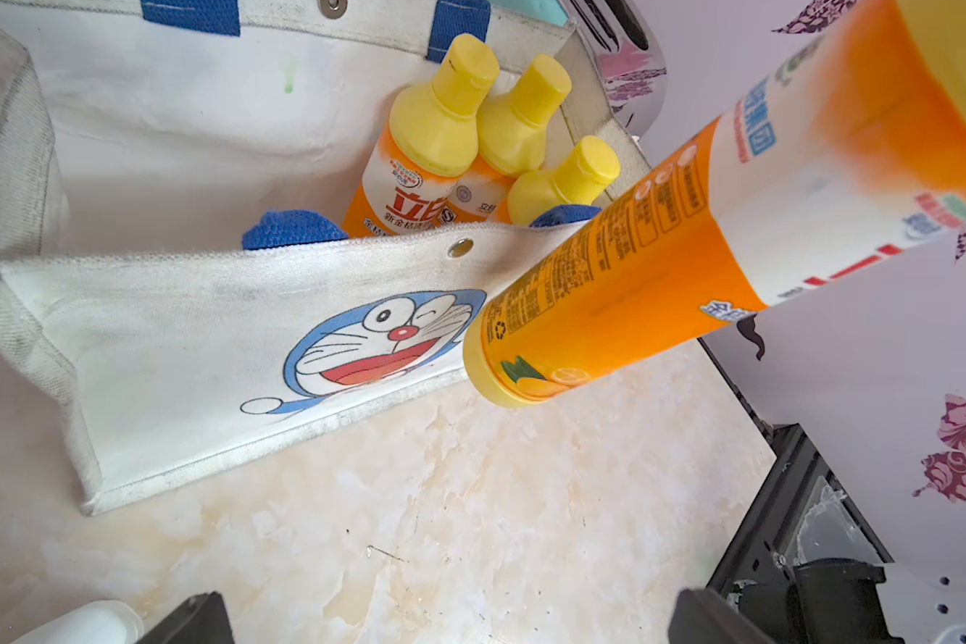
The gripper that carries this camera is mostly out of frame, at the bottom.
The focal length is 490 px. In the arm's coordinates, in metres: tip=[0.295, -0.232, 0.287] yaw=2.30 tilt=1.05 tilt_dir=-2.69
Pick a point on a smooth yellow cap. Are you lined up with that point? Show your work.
Smooth yellow cap: pixel (467, 74)
Going straight down, the gripper lands at: (258, 638)
Gap right in the picture ≈ 0.027 m
Gap up in the picture ≈ 0.228 m
Picture right, in the arm's axes = (cos(yaw), sin(yaw)) = (cos(2.30), sin(2.30)) = (-0.666, 0.746)
Picture up, in the arm's axes = (-sin(yaw), cos(yaw)) = (-0.746, -0.666)
Move = gap right × picture right + gap up × picture up = 0.027 × (-0.666, 0.746) + 0.228 × (-0.746, -0.666) = (-0.188, -0.132) m
Target = tip + move = (0.295, -0.232) + (-0.188, -0.132) = (0.107, -0.364) m
Length of the move = √((-0.188)² + (-0.132)²) = 0.230 m
Lined up (within 0.02 m)? 0.230 ≥ 0.02, so no
